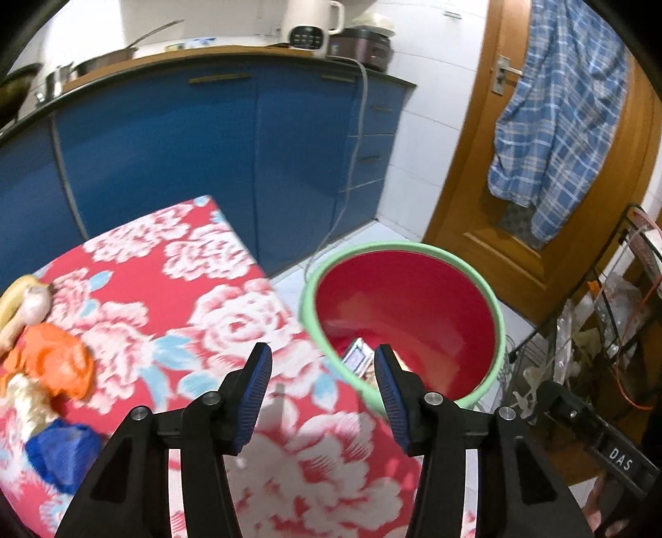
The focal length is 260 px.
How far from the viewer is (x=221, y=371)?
17.6 cm

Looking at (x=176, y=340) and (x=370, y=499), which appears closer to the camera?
(x=370, y=499)

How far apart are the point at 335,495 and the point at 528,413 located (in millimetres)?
790

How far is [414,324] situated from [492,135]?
0.875 metres

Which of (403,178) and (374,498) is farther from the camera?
(403,178)

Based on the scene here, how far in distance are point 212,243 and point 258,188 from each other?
452 millimetres

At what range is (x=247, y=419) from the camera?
7.8 cm

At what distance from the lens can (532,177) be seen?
609mm

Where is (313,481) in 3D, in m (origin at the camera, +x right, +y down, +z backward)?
(-0.008, 0.129, -0.129)

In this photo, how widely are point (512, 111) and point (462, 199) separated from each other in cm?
46.8

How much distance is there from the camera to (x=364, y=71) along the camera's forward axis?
1.929ft

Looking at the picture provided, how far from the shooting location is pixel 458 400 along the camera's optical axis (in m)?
0.194

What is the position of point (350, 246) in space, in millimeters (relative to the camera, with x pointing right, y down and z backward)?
(115, -173, -1187)

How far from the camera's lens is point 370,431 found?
158 mm

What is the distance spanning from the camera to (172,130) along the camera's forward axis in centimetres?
38.8

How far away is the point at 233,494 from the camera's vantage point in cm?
11.4

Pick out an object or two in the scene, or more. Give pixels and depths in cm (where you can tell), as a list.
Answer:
- orange wrapper [54, 364]
- red bucket [497, 327]: 25.6 cm
- floral cloth [232, 323]: 20.8 cm
